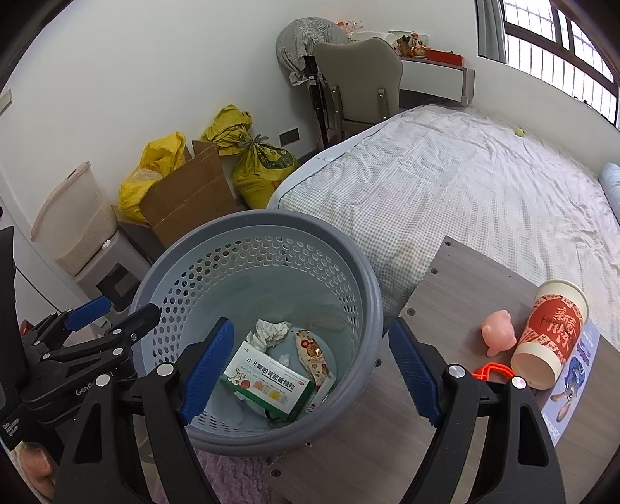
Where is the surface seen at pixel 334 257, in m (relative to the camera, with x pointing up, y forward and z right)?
(0.008, 0.259, 0.026)

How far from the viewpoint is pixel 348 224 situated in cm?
42.8

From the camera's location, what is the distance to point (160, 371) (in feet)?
0.22

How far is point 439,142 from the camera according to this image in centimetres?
62.8

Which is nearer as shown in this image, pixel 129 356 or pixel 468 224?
pixel 129 356

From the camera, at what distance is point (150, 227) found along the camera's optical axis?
2.511ft

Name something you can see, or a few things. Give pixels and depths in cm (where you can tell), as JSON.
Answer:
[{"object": "pink toy pig", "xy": [500, 335], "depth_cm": 14.1}, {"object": "green-and-white medicine box", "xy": [267, 382], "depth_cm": 33.9}, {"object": "snack wrapper", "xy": [314, 357], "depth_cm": 40.2}, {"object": "wooden table", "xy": [457, 287], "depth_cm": 21.2}, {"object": "grey perforated trash basket", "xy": [372, 295], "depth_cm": 19.6}, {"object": "red-and-white paper cup", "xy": [550, 333]}]

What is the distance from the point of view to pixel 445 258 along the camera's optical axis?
236mm

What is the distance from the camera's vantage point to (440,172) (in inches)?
19.93

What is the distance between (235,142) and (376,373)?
1.22 m

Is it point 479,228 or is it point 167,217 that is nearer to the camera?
point 479,228

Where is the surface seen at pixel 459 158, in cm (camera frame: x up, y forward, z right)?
(31.2, 55.1, 43.8)

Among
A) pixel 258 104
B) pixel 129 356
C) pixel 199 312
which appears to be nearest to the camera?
pixel 129 356

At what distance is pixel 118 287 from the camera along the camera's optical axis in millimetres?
961

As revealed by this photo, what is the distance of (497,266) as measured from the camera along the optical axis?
0.706 feet

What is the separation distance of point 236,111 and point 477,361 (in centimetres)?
135.1

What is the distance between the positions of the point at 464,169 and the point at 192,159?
0.92m

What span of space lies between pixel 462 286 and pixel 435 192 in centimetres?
32.6
